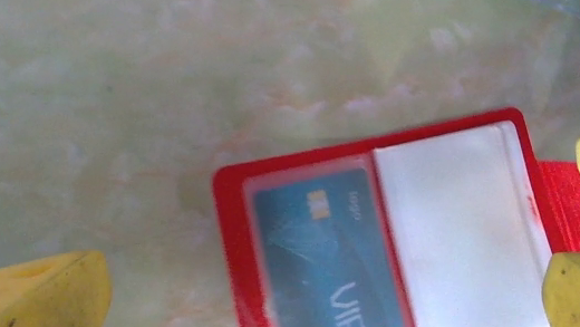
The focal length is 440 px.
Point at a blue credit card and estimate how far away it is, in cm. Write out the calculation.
Location: (334, 291)
Edges: (273, 296), (389, 270)
Apparent size = sqrt((389 - 273)^2 + (296 - 270)^2) = 119 px
Actual size ≈ 5.0 cm
Distance from the camera = focal length * actual size / apparent size = 440 * 5.0 / 119 = 18.5 cm
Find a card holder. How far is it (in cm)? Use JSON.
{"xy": [388, 256], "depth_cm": 18.9}
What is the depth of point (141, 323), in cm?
16.7
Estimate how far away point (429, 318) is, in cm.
18.7
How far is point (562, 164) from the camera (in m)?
0.221
